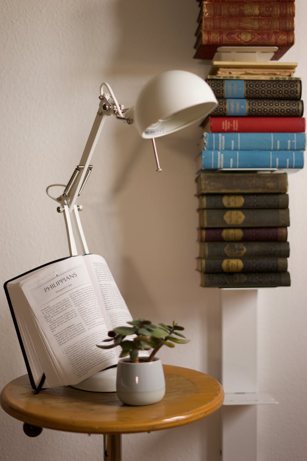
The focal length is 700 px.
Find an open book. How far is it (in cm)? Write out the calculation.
Pixel: (66, 319)
Opposite edges: (54, 386), (77, 256)
Size in pixels = √((77 - 54)² + (386 - 256)²) = 132 px
True size ≈ 22.5 cm
Depth = focal length · true size / size in pixels = 700 · 22.5 / 132 = 119.3 cm
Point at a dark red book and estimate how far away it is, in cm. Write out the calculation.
Pixel: (243, 235)
Opposite edges: (197, 235), (287, 233)
Size in pixels = √((287 - 197)² + (235 - 233)²) = 90 px
True size ≈ 18.1 cm
Depth = focal length · true size / size in pixels = 700 · 18.1 / 90 = 140.8 cm
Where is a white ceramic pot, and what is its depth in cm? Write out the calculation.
Pixel: (140, 382)
Opposite edges: (116, 381), (165, 382)
Size in pixels = √((165 - 116)² + (382 - 381)²) = 49 px
True size ≈ 7.7 cm
Depth = focal length · true size / size in pixels = 700 · 7.7 / 49 = 110.0 cm
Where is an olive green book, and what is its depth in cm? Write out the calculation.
Pixel: (242, 265)
Opposite edges: (196, 265), (287, 264)
Size in pixels = √((287 - 196)² + (265 - 264)²) = 91 px
True size ≈ 18.4 cm
Depth = focal length · true size / size in pixels = 700 · 18.4 / 91 = 141.5 cm
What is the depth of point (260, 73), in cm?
142.1
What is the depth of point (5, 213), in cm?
150.9
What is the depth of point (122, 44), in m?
1.53
